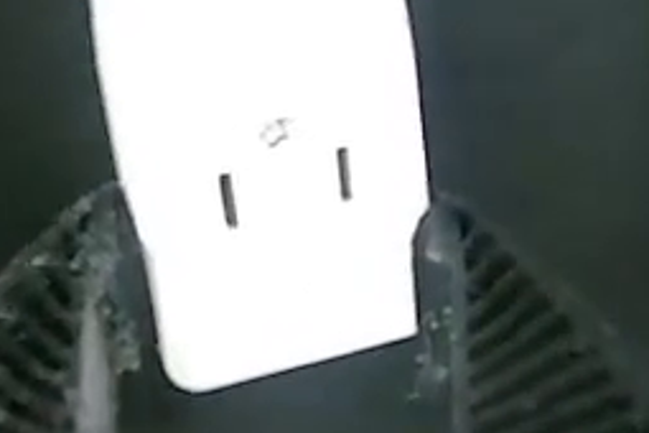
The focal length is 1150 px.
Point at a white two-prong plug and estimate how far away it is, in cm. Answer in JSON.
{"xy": [255, 54], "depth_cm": 12.2}
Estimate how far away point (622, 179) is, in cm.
23.4
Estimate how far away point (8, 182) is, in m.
0.205
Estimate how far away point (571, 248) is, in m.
0.234
